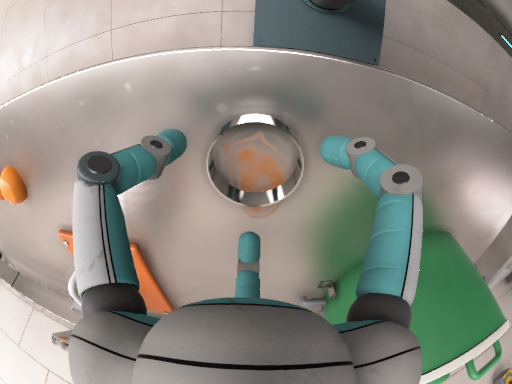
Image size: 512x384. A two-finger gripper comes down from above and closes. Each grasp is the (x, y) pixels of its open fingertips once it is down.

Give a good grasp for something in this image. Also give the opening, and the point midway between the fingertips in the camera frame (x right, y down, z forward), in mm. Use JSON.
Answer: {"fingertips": [[284, 160], [312, 161]], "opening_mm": 26, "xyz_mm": [40, -29, 194]}

